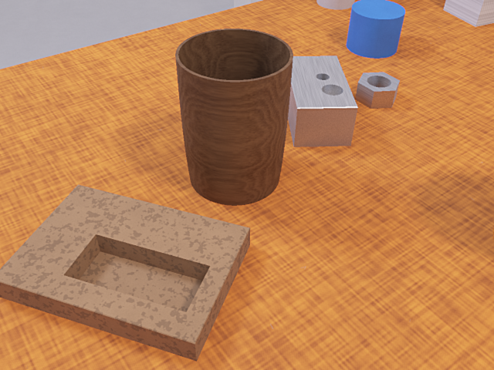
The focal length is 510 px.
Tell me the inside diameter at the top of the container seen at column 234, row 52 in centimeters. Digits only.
8

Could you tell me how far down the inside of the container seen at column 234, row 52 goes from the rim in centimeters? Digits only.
11

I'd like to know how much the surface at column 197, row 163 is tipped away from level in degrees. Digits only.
87

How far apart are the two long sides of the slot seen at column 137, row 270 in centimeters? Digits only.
4

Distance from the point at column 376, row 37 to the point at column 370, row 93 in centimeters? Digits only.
11

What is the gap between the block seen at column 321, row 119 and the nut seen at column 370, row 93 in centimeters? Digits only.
2

